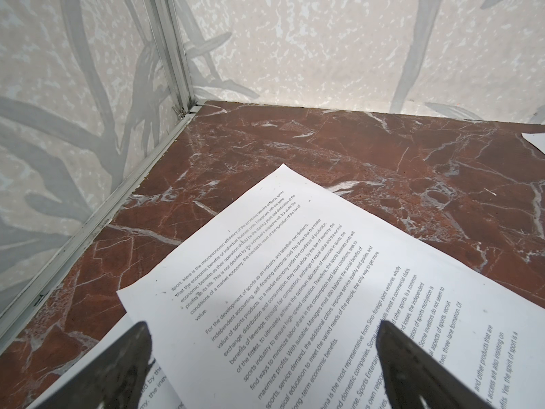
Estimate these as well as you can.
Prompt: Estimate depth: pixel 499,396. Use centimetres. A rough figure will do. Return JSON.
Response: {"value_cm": 14}

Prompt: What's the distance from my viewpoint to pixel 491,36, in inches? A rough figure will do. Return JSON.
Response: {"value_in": 13}

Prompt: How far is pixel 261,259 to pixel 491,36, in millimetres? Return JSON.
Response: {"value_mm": 418}

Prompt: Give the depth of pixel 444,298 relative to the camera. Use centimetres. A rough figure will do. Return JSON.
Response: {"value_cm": 18}

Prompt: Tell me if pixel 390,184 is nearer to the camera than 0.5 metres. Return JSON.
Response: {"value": true}

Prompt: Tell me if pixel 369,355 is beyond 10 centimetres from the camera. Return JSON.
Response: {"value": true}

